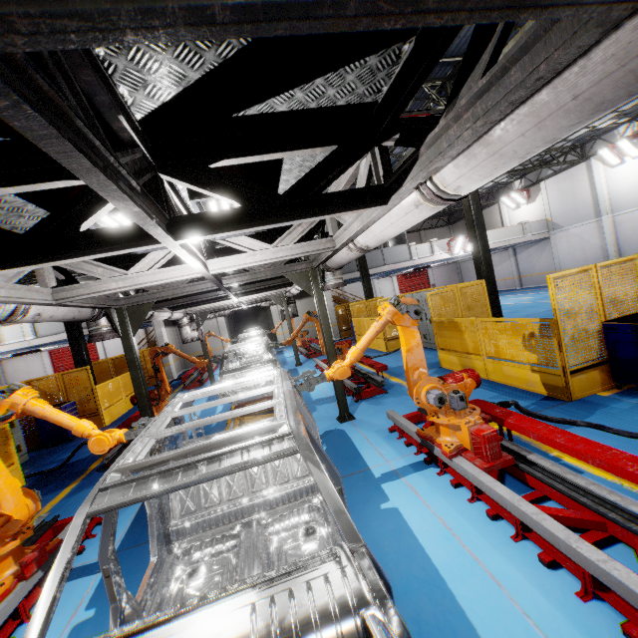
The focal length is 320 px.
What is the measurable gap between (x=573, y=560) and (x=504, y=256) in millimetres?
32157

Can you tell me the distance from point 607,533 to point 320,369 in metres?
10.5

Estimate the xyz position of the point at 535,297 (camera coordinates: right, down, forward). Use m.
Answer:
(13.80, -1.36, 20.30)

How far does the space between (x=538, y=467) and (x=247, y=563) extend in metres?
3.30

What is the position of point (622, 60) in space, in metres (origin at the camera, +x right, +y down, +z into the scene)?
(1.19, -1.01, 1.25)

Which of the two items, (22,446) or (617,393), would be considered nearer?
(617,393)

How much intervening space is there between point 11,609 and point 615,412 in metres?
8.04

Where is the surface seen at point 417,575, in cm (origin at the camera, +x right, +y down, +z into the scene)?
(90, 236, 294)

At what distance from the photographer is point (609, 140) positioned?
19641 mm

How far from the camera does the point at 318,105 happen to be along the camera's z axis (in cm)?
258

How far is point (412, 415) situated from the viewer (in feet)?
19.6

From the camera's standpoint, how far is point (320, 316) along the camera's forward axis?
6.89 m

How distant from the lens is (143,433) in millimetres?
2811

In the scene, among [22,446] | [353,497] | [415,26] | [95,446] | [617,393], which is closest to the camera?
[415,26]

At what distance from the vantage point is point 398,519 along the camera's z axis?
369 cm

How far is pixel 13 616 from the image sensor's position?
132 inches

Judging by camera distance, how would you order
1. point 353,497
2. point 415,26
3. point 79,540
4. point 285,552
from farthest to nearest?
point 353,497, point 285,552, point 79,540, point 415,26

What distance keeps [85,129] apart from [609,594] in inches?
170

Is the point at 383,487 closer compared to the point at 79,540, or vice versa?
the point at 79,540

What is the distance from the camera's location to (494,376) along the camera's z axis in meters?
7.34

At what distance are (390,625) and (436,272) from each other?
37316mm

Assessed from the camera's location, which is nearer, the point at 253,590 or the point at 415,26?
the point at 415,26

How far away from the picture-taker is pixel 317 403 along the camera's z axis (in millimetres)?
8680
